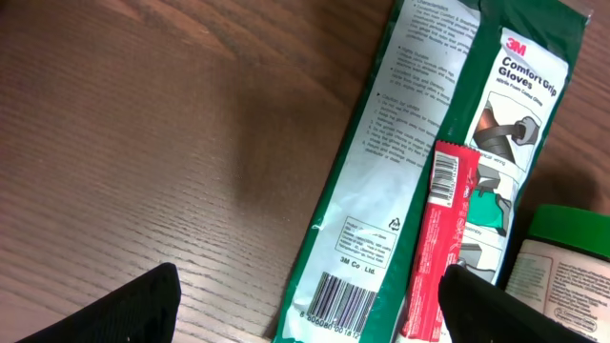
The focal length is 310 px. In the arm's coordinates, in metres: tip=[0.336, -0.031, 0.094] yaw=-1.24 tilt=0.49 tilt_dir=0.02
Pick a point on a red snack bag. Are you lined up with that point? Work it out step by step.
Red snack bag: at (456, 158)
Going straight down, the gripper lands at: (279, 224)
Error right in the image ≈ 0.110 m
Error up in the image ≈ 0.044 m
Image right, in the arm's axes = (cos(yaw), sin(yaw)) = (cos(-1.24), sin(-1.24)) = (0.325, -0.946)
Image up, in the arm's axes = (-sin(yaw), cos(yaw)) = (0.946, 0.325)
Move = error right * image right + error up * image up = 0.110 * (0.325, -0.946) + 0.044 * (0.946, 0.325) = (0.077, -0.090) m
Goal = tip + move = (0.336, -0.031) + (0.077, -0.090) = (0.413, -0.121) m
Distance to move = sqrt(0.077^2 + (-0.090)^2) = 0.118 m
Lined up (within 0.02 m)? 0.118 >= 0.02, so no
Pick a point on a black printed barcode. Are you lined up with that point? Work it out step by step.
Black printed barcode: at (341, 303)
Going straight down, the gripper lands at: (279, 224)
Error right in the image ≈ 0.039 m
Error up in the image ≈ -0.047 m
Image right, in the arm's axes = (cos(yaw), sin(yaw)) = (cos(-1.24), sin(-1.24)) = (0.325, -0.946)
Image up, in the arm's axes = (-sin(yaw), cos(yaw)) = (0.946, 0.325)
Move = error right * image right + error up * image up = 0.039 * (0.325, -0.946) + (-0.047) * (0.946, 0.325) = (-0.032, -0.052) m
Goal = tip + move = (0.336, -0.031) + (-0.032, -0.052) = (0.304, -0.083) m
Distance to move = sqrt((-0.032)^2 + (-0.052)^2) = 0.061 m
Lined up (within 0.02 m)? 0.061 >= 0.02, so no
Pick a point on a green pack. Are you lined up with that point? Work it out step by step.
Green pack: at (475, 60)
Going straight down, the gripper lands at: (279, 224)
Error right in the image ≈ 0.124 m
Error up in the image ≈ 0.109 m
Image right, in the arm's axes = (cos(yaw), sin(yaw)) = (cos(-1.24), sin(-1.24)) = (0.325, -0.946)
Image up, in the arm's axes = (-sin(yaw), cos(yaw)) = (0.946, 0.325)
Move = error right * image right + error up * image up = 0.124 * (0.325, -0.946) + 0.109 * (0.946, 0.325) = (0.143, -0.082) m
Goal = tip + move = (0.336, -0.031) + (0.143, -0.082) = (0.479, -0.113) m
Distance to move = sqrt(0.143^2 + (-0.082)^2) = 0.165 m
Lined up (within 0.02 m)? 0.165 >= 0.02, so no
